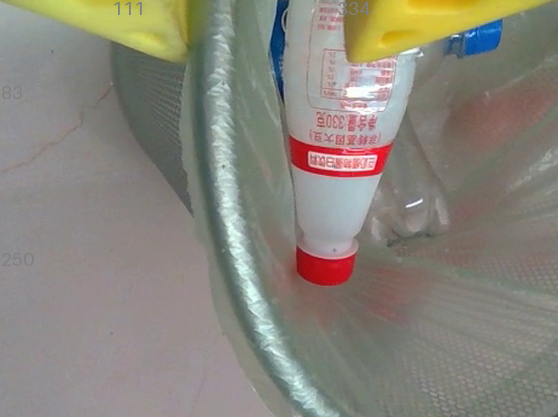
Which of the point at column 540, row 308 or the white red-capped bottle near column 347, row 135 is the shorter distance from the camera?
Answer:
white red-capped bottle near column 347, row 135
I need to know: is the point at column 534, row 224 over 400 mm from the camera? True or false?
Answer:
false
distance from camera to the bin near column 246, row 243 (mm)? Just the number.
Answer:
95
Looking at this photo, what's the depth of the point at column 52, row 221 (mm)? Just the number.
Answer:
341
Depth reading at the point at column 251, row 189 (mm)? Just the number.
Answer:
95
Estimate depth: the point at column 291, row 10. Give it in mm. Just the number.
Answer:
177
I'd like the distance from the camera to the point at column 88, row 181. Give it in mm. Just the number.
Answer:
345
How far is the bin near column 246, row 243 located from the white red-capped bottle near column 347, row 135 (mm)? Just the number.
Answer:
113
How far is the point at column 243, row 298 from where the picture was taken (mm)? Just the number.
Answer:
98
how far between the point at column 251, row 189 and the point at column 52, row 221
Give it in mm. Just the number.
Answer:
292
